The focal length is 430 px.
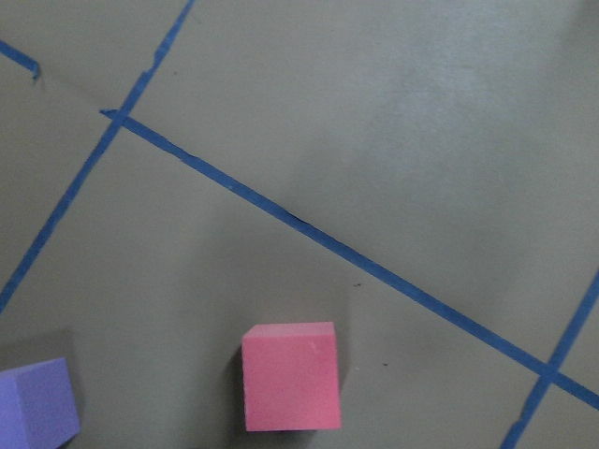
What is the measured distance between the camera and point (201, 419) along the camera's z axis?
0.340 m

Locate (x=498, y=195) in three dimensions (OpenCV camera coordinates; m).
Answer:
(0.158, -0.022, 0.345)

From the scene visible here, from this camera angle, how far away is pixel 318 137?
35.7cm

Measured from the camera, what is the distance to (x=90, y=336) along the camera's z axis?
0.350 metres

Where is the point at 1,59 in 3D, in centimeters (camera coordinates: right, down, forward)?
(-26.3, -14.4, 37.7)

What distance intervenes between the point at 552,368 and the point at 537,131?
18.6 cm

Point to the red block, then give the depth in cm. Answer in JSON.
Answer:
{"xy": [291, 376], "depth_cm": 28.3}

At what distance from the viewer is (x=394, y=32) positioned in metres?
0.362

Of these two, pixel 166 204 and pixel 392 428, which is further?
pixel 166 204

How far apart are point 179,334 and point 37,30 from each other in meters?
0.293

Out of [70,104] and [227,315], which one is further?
[70,104]

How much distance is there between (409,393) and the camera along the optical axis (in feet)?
1.096

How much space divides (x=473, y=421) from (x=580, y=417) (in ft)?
0.265

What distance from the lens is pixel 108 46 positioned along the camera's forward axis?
0.374 m

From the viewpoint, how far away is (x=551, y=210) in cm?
34.2

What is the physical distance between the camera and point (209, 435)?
0.338 meters

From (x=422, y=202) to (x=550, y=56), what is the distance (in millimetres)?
161
